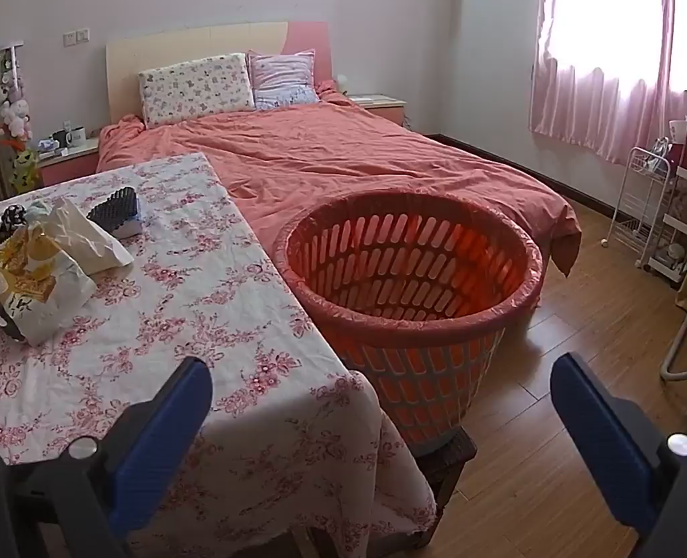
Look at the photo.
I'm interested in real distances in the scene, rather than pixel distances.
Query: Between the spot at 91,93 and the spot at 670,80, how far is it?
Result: Around 3.39 metres.
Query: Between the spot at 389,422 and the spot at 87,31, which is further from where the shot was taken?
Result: The spot at 87,31.
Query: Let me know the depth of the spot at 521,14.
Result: Around 2.25 metres.
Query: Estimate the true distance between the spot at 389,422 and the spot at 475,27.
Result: Around 3.30 metres.
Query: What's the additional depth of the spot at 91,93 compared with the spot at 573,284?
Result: Around 0.43 metres.
